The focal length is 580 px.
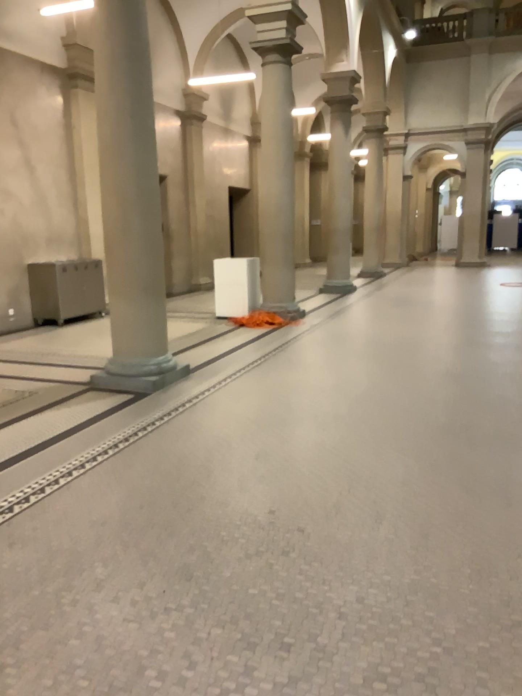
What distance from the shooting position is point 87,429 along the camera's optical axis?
4.47 m

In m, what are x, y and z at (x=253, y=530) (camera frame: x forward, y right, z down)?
(2.95, -0.04, 0.96)

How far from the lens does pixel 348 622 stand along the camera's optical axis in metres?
2.24

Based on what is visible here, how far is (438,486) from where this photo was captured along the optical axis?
3377mm

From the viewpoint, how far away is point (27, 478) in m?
3.60

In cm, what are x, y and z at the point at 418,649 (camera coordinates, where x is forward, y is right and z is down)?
(209, 57, 111)

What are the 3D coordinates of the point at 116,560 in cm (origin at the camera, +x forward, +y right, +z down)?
(269, -66, 101)

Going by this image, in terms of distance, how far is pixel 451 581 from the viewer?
2.48 m

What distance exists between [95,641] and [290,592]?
2.59 ft

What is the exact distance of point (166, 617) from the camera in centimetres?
229

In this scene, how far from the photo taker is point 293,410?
4.86m

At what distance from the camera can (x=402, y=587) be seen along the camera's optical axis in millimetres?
2447

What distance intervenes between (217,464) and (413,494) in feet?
4.10

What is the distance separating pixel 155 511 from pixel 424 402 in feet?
8.72

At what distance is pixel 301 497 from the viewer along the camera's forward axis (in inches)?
130

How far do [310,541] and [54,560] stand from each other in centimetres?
120

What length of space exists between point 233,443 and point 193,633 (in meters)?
2.01
